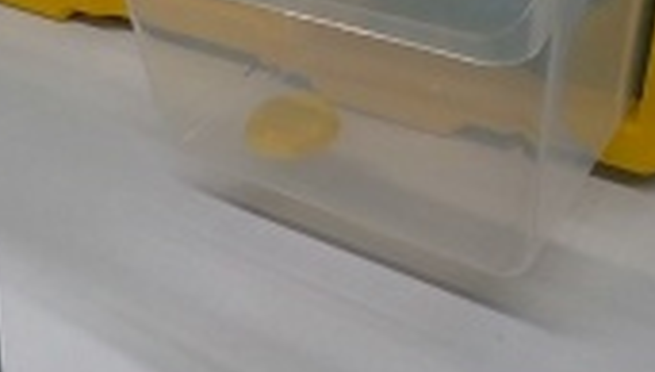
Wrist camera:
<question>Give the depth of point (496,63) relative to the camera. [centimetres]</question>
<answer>15.0 cm or so.</answer>
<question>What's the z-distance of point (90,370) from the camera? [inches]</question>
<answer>Looks like 8.4 in.</answer>
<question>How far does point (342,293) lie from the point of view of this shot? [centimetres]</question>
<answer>Estimated at 22.8 cm.</answer>
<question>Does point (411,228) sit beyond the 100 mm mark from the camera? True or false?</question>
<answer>True.</answer>
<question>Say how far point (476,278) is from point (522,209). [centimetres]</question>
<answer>That's roughly 4.6 cm.</answer>
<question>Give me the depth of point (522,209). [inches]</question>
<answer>It's 7.4 in away.</answer>
